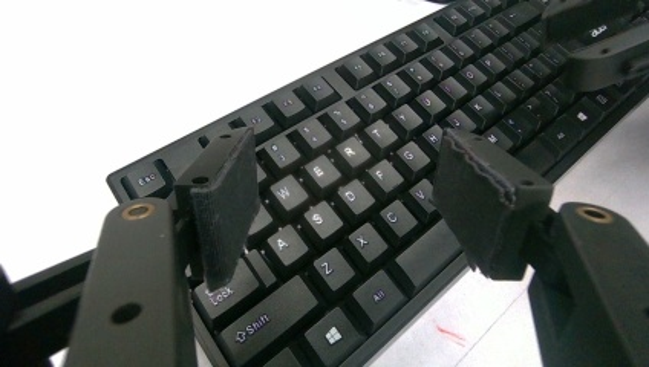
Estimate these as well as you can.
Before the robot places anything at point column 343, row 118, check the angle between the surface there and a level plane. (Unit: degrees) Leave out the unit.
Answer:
1
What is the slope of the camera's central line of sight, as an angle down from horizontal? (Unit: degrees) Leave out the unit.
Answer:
61
